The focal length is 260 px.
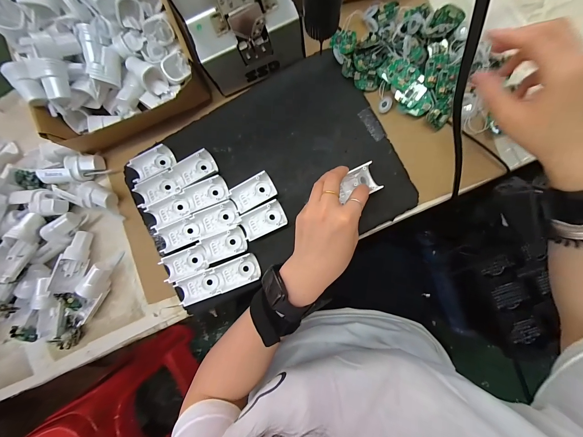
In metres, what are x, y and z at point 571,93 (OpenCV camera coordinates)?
(0.237, -0.106, 0.220)

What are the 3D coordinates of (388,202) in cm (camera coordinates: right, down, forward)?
(12.4, -2.1, 33.0)

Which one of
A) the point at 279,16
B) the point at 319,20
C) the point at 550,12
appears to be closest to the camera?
the point at 319,20

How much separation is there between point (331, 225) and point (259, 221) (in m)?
0.120

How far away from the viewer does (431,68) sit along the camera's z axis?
30.6 centimetres

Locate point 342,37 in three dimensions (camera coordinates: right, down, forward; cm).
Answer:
(6.8, -24.3, 34.8)

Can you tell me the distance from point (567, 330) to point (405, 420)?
232 millimetres

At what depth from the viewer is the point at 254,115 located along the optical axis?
35.8 cm

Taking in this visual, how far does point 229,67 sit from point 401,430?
0.441 metres

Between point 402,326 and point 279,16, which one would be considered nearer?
point 279,16

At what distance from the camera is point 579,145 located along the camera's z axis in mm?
231

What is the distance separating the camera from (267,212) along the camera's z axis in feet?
1.094

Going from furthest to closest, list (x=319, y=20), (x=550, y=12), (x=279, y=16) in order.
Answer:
(x=550, y=12) > (x=279, y=16) > (x=319, y=20)

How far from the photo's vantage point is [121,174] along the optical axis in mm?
382

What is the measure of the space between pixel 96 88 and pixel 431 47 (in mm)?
417

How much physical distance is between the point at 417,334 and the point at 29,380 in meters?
0.588

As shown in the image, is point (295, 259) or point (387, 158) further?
point (387, 158)

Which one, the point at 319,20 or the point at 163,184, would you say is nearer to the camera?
the point at 319,20

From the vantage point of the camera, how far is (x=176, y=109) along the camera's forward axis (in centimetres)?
34.3

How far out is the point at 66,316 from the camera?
371 millimetres

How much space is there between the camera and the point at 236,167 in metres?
0.352

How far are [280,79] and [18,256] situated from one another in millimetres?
425

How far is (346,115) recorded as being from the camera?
0.341 metres
